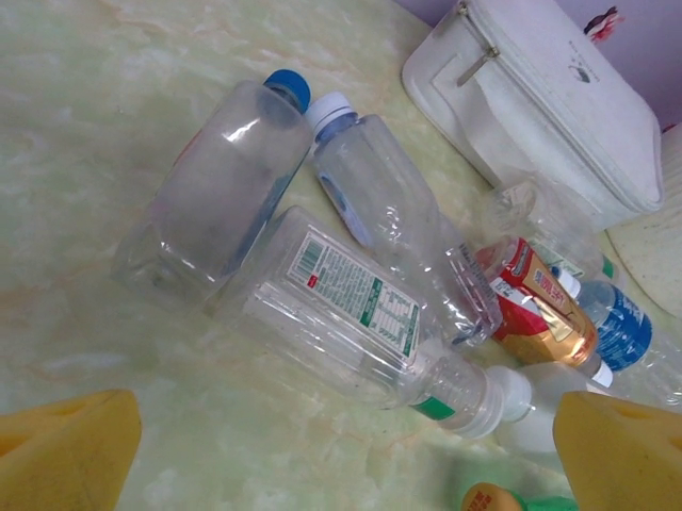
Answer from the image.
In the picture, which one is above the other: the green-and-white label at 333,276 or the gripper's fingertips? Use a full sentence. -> The green-and-white label at 333,276 appears above the gripper's fingertips in the picture.
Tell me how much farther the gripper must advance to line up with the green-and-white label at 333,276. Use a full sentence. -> Moving straight along its axis, the tool tip reaches the level of the green-and-white label at 333,276 after 9.0 cm.
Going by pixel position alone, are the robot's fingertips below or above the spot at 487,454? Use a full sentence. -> The robot's fingertips appear above the spot at 487,454 in the image.
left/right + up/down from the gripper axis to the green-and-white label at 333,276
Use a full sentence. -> The in-plane displacement from the gripper axis to the green-and-white label at 333,276 amounts to 0.6 cm left and 2.7 cm down.
